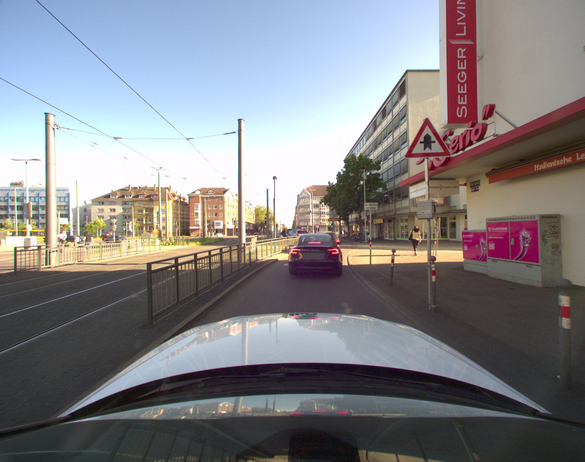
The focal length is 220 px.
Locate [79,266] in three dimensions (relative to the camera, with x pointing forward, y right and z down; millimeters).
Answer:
(9537, -9443, 1582)

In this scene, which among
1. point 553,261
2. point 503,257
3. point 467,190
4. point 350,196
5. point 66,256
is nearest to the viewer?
point 553,261

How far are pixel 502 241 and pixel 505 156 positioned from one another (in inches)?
88.5

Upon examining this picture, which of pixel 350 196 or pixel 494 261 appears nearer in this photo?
pixel 494 261

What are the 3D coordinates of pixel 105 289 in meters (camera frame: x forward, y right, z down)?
(5.61, -4.89, 1.50)

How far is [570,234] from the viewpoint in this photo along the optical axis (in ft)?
16.4

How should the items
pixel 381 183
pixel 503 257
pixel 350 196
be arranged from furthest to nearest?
pixel 350 196 > pixel 381 183 > pixel 503 257

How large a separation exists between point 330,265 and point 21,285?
895 centimetres

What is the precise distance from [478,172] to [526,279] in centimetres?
363

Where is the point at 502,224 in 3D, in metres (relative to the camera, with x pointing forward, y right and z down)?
(6.10, 5.74, -0.15)

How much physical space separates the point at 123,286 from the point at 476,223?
1115 centimetres

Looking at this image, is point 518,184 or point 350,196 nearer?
point 518,184

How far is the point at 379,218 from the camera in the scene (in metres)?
30.7

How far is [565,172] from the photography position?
5.07 m

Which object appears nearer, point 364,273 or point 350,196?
point 364,273

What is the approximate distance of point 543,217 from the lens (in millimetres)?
5252

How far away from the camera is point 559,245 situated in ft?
17.1

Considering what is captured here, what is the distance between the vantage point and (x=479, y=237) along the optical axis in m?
7.01

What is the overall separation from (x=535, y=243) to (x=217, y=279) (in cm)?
799

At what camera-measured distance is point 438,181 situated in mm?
8092

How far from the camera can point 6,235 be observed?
36.8 metres

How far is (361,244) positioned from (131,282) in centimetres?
1975

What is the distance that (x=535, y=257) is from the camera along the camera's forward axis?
208 inches
